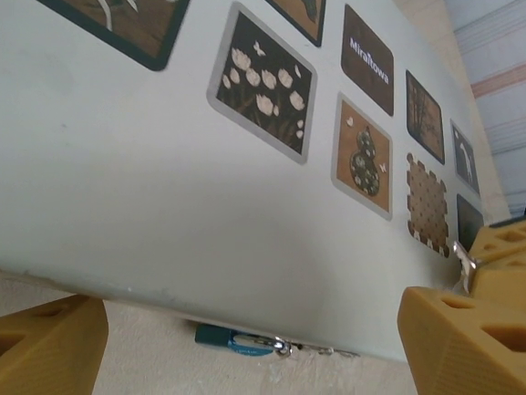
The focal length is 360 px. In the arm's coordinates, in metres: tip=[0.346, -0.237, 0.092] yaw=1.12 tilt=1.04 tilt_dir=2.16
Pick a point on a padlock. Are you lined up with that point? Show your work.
Padlock: at (232, 339)
Where the gripper would land if it went straight down: (249, 305)
Offset right in the image ≈ 0.040 m (measured in the arm's xy plane; from this camera angle, the point appears left of the landing spot)
Offset up in the image ≈ -0.012 m
Image right, in the arm's axes = (cos(yaw), sin(yaw)) = (cos(1.12), sin(1.12)) = (0.436, 0.900)
Image up, in the arm's axes = (-sin(yaw), cos(yaw)) = (-0.900, 0.436)
Move = offset right · image right + offset up · image up = 0.040 · (0.436, 0.900) + (-0.012) · (-0.900, 0.436) = (0.028, 0.031) m
Goal = tip + move = (0.346, -0.237) + (0.028, 0.031) = (0.374, -0.206) m
Length of the move = √(0.028² + 0.031²) = 0.042 m
Lined up (within 0.02 m)? 0.042 ≥ 0.02, so no
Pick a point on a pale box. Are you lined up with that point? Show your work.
Pale box: at (95, 187)
Where the gripper would land if it went straight down: (249, 305)
Offset right in the image ≈ -0.047 m
Offset up in the image ≈ 0.019 m
Image right, in the arm's axes = (cos(yaw), sin(yaw)) = (cos(1.12), sin(1.12)) = (0.436, 0.900)
Image up, in the arm's axes = (-sin(yaw), cos(yaw)) = (-0.900, 0.436)
Move = offset right · image right + offset up · image up = -0.047 · (0.436, 0.900) + 0.019 · (-0.900, 0.436) = (-0.038, -0.034) m
Goal = tip + move = (0.346, -0.237) + (-0.038, -0.034) = (0.308, -0.271) m
Length of the move = √((-0.038)² + (-0.034)²) = 0.051 m
Lined up (within 0.02 m)? 0.051 ≥ 0.02, so no
